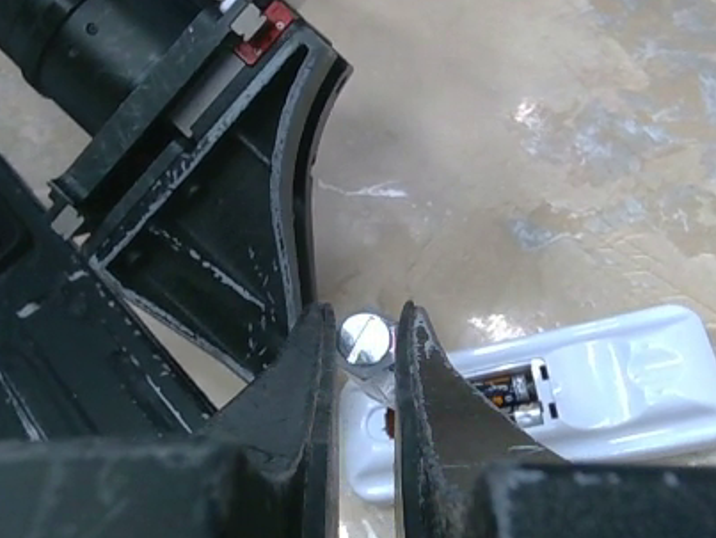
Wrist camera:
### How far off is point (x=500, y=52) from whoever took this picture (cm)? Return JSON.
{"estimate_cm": 33.3}

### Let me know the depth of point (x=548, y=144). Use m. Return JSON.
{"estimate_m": 0.302}

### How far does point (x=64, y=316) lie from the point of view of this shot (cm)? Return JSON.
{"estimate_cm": 33.7}

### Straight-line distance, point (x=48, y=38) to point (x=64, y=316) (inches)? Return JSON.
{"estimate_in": 6.5}

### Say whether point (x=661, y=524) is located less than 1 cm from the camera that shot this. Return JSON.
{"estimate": false}

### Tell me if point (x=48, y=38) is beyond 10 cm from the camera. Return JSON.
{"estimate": true}

